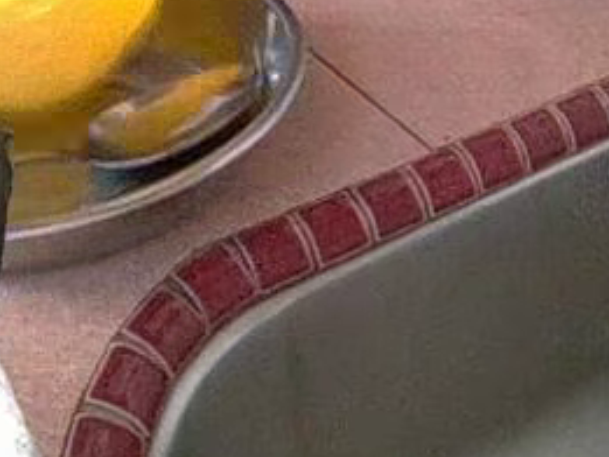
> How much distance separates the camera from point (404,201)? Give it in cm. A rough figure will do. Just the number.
28
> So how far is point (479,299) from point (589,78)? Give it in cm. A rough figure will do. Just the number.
8
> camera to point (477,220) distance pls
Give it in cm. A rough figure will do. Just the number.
29
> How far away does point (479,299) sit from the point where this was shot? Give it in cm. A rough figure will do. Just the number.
31
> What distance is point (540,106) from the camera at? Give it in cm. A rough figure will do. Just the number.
31
